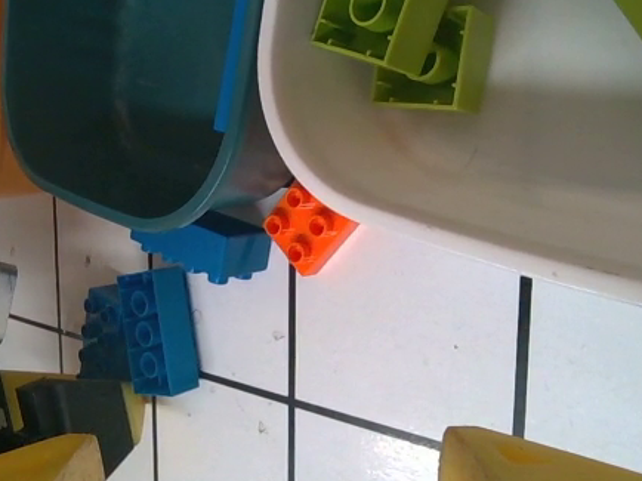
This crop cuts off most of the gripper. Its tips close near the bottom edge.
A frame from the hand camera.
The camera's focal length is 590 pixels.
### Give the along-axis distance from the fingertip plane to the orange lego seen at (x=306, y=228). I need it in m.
0.149 m

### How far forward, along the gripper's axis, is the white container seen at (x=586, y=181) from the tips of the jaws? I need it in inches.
4.1 in

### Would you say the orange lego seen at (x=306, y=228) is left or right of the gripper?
right

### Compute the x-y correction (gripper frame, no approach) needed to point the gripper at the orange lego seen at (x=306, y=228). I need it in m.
right 0.018 m, down 0.028 m

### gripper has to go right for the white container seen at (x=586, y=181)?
yes

